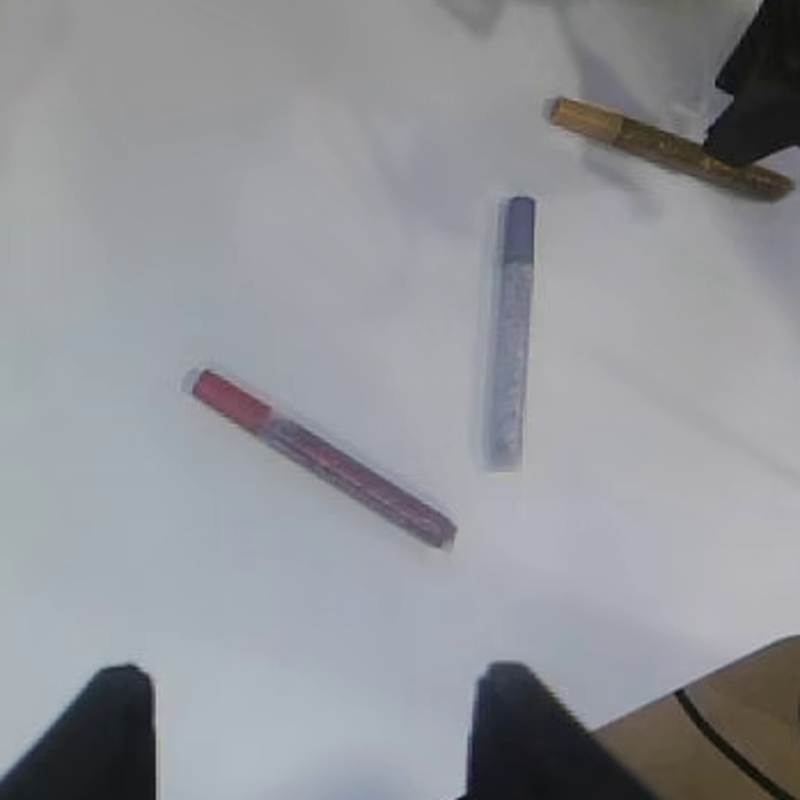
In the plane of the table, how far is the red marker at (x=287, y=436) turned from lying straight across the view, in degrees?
29
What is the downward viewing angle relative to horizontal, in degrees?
66
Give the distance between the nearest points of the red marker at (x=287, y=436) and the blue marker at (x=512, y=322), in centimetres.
3.7
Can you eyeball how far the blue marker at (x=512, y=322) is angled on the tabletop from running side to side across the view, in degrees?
86
